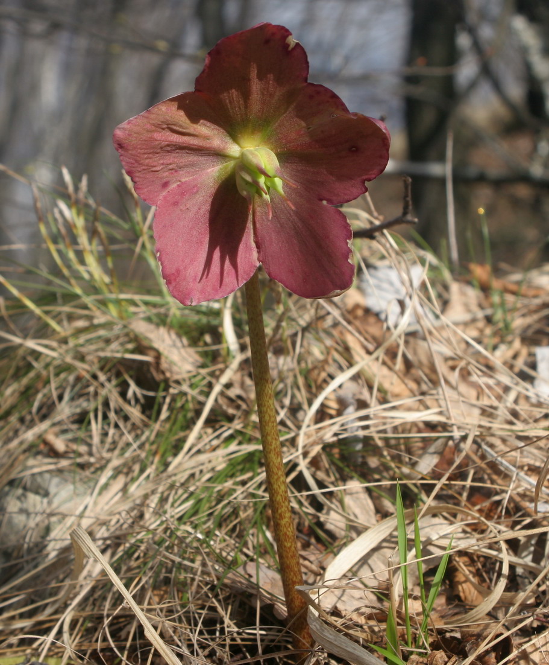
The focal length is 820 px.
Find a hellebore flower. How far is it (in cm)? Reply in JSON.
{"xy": [252, 171], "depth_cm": 18.1}
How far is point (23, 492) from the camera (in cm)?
28.9
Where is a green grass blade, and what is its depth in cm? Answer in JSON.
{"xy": [403, 558], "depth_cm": 20.1}
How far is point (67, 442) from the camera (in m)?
0.301
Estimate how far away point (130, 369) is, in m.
0.313
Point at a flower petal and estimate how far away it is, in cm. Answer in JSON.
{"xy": [203, 239], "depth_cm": 18.7}
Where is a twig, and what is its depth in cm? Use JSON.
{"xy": [450, 201], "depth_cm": 34.1}
